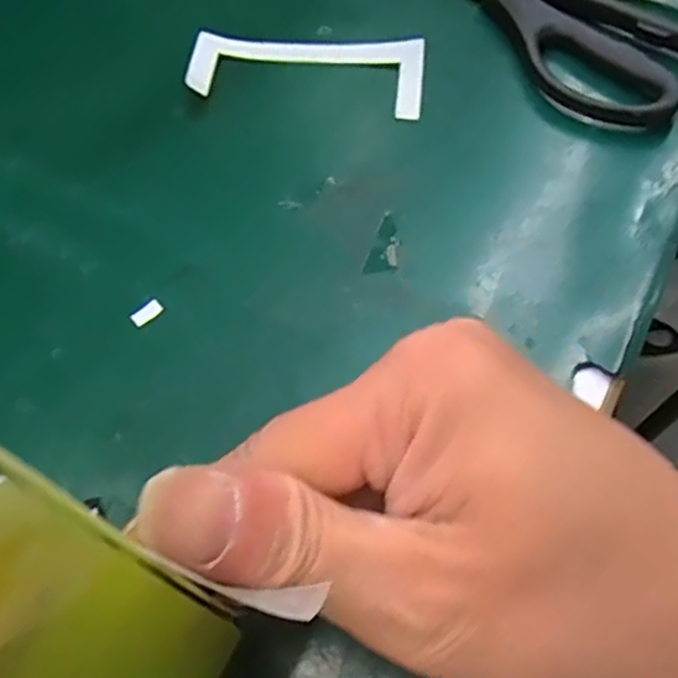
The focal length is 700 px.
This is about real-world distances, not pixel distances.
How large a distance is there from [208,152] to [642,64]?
17.5 cm

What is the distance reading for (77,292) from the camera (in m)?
0.249

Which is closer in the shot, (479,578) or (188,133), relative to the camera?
(479,578)

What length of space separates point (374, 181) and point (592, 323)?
0.097 meters

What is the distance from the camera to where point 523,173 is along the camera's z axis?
0.902 ft

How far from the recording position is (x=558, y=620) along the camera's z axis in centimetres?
12.9

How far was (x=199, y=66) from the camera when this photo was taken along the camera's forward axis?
0.964ft

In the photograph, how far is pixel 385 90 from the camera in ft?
0.961

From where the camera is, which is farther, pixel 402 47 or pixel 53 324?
pixel 402 47

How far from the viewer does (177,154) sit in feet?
0.900

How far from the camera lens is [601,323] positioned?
0.237 meters

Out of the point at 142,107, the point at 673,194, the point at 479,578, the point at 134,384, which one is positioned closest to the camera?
the point at 479,578

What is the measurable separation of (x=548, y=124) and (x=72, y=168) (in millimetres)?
193

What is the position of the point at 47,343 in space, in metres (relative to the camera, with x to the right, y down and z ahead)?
(-0.099, 0.001, 0.238)

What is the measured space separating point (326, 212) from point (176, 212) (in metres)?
0.056

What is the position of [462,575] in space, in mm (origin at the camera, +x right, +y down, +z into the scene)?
(23, 44, 129)

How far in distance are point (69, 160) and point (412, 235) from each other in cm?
13.9

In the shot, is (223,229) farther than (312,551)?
Yes

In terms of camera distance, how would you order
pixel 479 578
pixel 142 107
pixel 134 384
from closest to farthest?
pixel 479 578 < pixel 134 384 < pixel 142 107

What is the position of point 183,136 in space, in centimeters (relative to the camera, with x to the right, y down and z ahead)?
(-6.2, -8.0, 27.9)

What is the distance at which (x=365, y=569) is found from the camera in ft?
0.432

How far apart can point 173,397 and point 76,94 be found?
0.488ft

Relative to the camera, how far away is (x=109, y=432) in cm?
22.6
